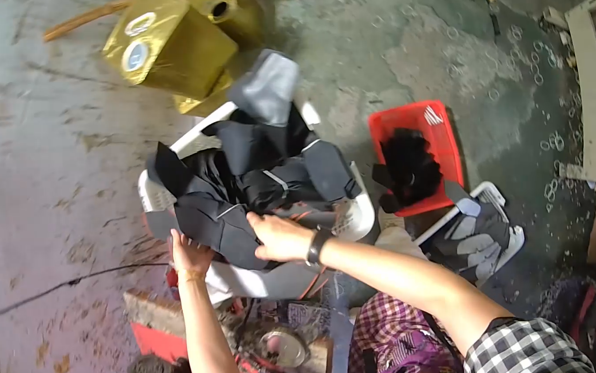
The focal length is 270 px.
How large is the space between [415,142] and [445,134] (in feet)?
0.450

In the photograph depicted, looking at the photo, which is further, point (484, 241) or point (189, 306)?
point (484, 241)

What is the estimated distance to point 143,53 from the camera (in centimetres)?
52.1

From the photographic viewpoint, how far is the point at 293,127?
48.9 cm

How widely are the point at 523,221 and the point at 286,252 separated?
3.878 feet

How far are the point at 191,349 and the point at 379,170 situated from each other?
0.827 metres

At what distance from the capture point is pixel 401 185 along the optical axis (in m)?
0.947

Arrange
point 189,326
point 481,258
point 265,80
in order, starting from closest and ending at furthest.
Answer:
point 189,326
point 265,80
point 481,258

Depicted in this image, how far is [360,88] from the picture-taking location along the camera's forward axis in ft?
3.361

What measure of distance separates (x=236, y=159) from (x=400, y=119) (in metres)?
0.690

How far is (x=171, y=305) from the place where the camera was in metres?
0.499

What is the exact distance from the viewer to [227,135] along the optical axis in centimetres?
52.1

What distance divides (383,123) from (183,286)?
2.856ft

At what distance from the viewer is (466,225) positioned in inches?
36.55

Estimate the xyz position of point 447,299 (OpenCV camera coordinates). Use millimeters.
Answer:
(170, 130, 260)

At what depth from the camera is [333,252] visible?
33.5cm

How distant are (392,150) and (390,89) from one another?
0.255 metres

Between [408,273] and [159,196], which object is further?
[159,196]

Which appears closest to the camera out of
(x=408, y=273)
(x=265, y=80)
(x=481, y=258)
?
(x=408, y=273)

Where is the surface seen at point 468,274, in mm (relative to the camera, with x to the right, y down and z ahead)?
(678, 348, 892)

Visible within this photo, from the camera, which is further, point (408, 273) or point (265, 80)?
point (265, 80)

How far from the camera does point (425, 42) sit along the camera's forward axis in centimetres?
93.4

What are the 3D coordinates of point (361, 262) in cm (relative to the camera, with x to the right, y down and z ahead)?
(7.8, 9.4, 32.1)
